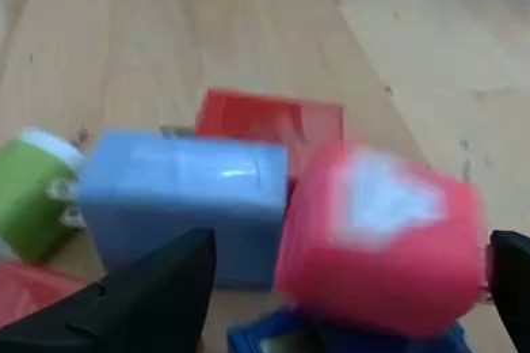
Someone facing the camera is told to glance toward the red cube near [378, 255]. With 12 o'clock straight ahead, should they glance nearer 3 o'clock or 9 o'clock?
9 o'clock
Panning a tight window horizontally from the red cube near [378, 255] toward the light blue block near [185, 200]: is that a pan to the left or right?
Left
